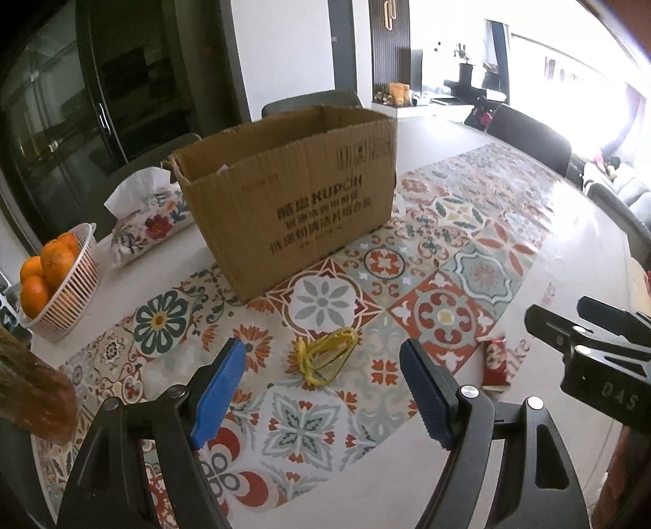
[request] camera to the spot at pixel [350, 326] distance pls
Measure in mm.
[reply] about 248 millimetres
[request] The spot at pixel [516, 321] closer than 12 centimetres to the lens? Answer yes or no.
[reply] no
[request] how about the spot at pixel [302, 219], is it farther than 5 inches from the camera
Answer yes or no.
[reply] yes
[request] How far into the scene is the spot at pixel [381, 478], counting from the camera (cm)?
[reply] about 15.2 centimetres
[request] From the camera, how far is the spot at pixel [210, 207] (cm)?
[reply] about 17.5 centimetres
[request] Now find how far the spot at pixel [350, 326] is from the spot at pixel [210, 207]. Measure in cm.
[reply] about 17.1 centimetres
